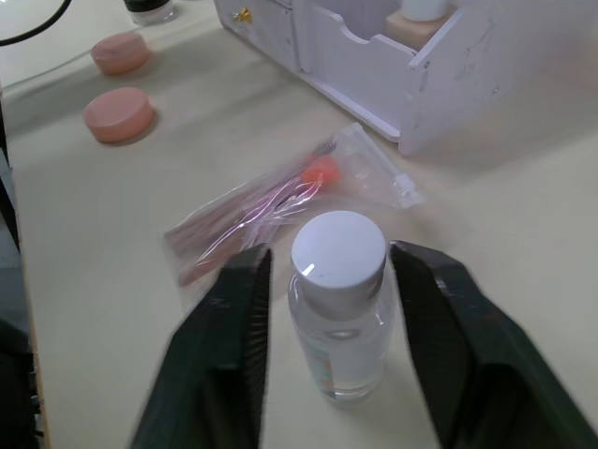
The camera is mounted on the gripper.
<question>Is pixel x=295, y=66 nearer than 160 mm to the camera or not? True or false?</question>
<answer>False</answer>
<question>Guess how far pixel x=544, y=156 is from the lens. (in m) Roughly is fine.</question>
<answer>0.25 m</answer>
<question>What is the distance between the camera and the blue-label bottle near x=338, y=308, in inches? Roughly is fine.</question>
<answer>4 in</answer>
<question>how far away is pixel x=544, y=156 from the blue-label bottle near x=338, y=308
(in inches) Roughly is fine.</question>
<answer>9 in</answer>
